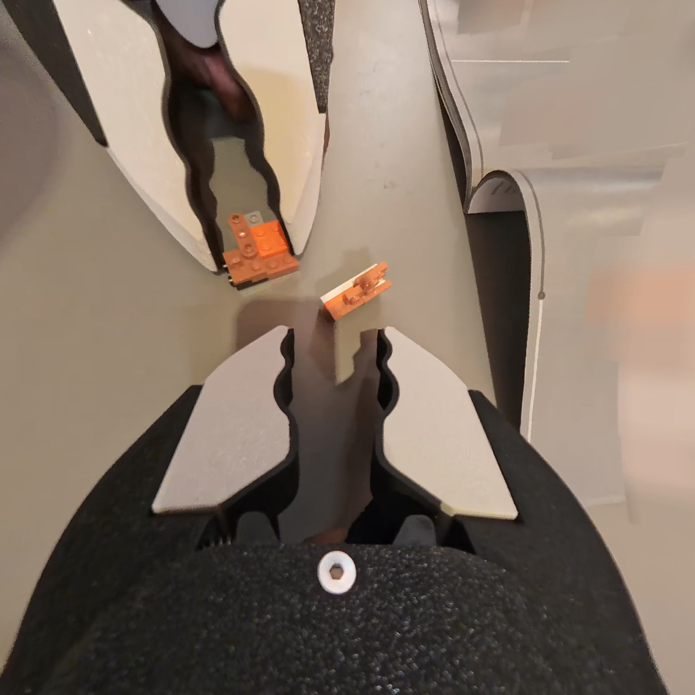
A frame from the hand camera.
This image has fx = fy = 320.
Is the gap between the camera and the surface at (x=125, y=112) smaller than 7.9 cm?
no

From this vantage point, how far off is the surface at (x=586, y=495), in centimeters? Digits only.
15

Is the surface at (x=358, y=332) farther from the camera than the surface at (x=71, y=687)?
yes

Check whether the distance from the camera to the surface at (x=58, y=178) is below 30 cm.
yes

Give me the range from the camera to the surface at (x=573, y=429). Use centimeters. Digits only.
15

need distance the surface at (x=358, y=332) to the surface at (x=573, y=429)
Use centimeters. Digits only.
11

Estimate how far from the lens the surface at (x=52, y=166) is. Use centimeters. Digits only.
16

